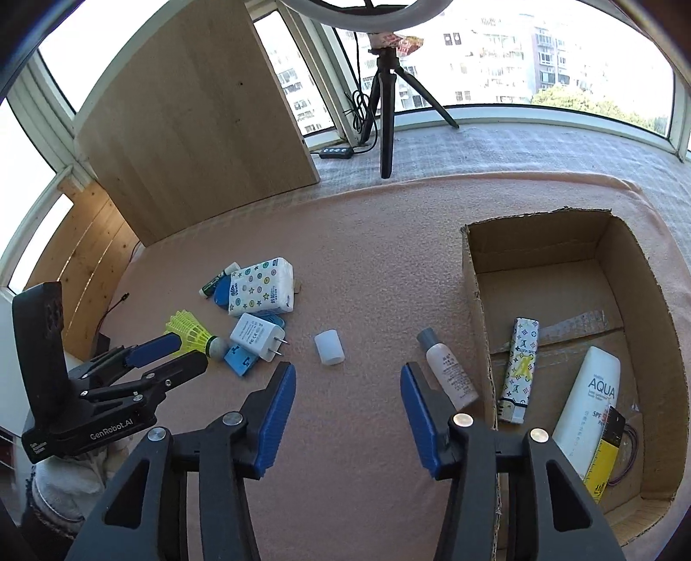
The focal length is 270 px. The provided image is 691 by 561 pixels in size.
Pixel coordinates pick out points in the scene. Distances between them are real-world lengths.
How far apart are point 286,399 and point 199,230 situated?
50.7cm

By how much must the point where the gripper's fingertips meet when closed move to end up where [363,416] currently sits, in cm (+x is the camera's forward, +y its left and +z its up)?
(7.5, -1.3, -5.9)

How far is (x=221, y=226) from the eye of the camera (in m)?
0.45

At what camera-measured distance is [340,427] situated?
0.675ft

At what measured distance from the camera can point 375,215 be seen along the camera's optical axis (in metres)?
0.31

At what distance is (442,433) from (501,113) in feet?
1.78

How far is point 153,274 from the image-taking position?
47.6 centimetres

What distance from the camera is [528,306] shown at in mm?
194

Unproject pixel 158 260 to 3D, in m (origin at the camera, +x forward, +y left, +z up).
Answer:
(0.498, 0.431, 0.092)

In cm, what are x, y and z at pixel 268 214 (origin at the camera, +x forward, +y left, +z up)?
(40.3, 12.6, 13.8)

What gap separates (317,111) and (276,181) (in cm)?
17.8

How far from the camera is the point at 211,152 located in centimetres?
36.7

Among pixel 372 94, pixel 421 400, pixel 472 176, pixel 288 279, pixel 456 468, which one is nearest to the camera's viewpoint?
pixel 456 468

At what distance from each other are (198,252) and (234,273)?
8.29 inches

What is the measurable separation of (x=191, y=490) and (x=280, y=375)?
0.863 ft

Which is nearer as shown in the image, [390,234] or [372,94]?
[390,234]

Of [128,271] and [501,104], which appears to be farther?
[128,271]

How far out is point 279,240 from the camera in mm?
355

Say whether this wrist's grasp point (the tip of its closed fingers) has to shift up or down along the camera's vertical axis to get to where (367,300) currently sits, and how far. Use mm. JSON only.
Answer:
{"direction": "up", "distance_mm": 35}

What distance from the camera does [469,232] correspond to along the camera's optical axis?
18.1 cm

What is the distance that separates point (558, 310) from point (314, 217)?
1.026 ft

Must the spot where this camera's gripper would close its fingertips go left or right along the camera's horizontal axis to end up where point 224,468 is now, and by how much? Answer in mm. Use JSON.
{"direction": "left", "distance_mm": 32}

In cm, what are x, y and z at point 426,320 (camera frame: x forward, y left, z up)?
(22.8, -7.0, -1.8)

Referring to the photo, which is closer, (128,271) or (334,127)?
(334,127)

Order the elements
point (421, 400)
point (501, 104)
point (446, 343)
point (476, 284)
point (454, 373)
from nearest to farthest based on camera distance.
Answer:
point (421, 400) < point (476, 284) < point (454, 373) < point (446, 343) < point (501, 104)

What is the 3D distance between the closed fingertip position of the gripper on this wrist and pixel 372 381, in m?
0.10

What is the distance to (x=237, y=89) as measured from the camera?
0.28 metres
